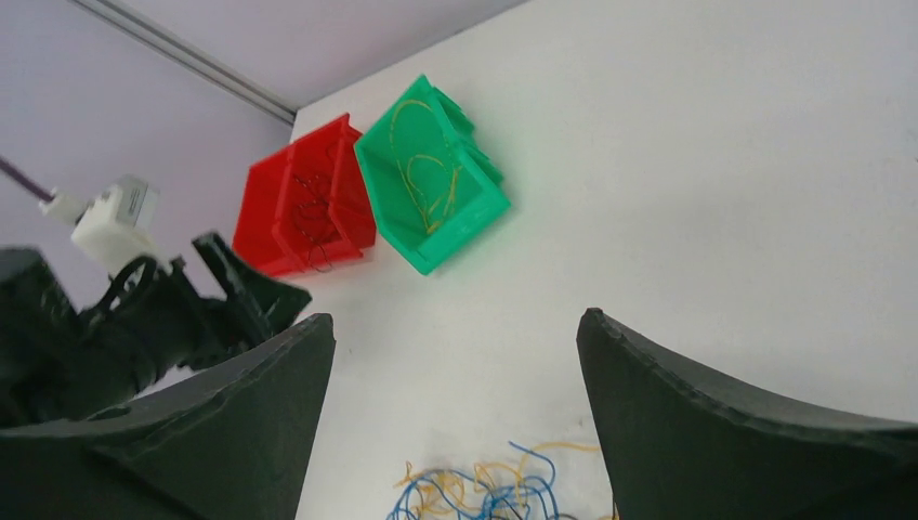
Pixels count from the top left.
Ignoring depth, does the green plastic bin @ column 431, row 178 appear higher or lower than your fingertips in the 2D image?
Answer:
The green plastic bin @ column 431, row 178 is higher in the 2D image.
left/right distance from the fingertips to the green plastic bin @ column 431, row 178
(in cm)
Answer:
Looks like 2.2cm to the left.
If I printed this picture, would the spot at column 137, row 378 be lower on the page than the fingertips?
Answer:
Yes.
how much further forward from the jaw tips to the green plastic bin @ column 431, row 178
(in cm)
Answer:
Approximately 32.7cm.
